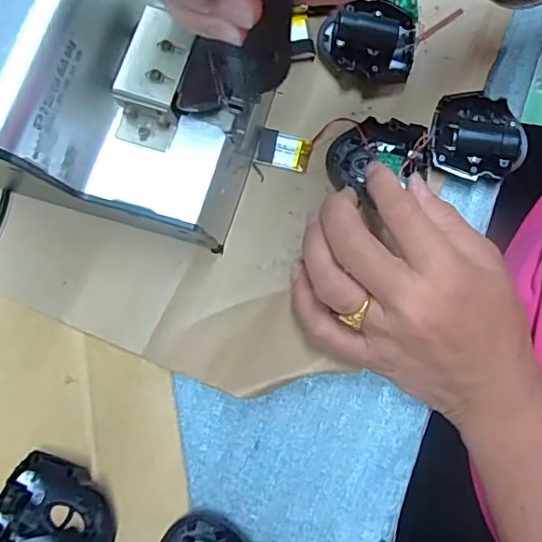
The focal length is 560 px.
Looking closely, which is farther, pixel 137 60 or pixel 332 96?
pixel 332 96

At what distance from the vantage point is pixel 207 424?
0.329 meters

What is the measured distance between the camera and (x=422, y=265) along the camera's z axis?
26.4 centimetres

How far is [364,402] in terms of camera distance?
32.1cm

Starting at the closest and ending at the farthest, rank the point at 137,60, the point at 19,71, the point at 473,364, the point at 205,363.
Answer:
the point at 19,71, the point at 137,60, the point at 473,364, the point at 205,363

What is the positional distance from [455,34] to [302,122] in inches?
4.53

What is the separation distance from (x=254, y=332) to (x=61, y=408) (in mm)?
109

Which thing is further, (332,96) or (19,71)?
(332,96)

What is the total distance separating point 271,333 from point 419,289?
9.0 cm

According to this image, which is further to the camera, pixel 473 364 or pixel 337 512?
pixel 337 512

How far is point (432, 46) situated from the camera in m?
0.333

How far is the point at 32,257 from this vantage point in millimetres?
340

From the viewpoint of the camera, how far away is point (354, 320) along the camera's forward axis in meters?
0.274

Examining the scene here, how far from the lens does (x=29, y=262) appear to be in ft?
1.118

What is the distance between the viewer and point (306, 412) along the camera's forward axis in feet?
1.066

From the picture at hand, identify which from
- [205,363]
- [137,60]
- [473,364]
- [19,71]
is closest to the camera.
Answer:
[19,71]

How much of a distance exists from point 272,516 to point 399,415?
0.085 metres

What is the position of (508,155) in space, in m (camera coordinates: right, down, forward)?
(0.141, -0.068, 0.308)

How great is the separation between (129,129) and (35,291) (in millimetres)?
124

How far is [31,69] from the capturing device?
0.206 m

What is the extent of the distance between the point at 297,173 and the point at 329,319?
98mm

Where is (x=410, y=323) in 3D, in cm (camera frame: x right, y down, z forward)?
(6.8, 2.5, 26.6)

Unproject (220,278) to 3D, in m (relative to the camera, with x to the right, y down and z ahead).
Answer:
(-0.026, 0.002, 0.331)
